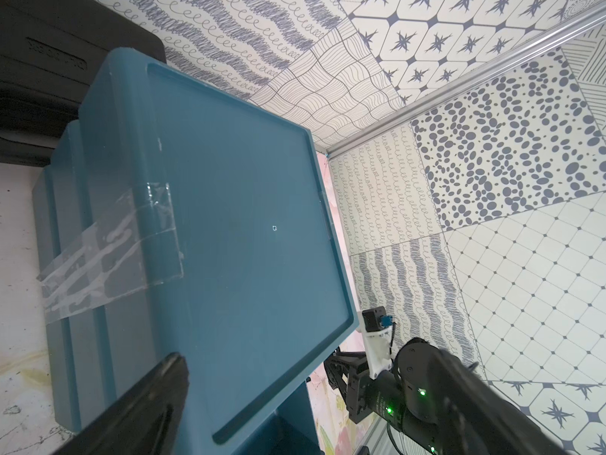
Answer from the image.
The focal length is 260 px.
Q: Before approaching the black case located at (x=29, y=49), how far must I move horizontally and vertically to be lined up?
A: left by 25.5 cm, then up by 11.4 cm
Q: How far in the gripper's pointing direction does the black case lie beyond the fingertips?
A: approx. 21.1 cm
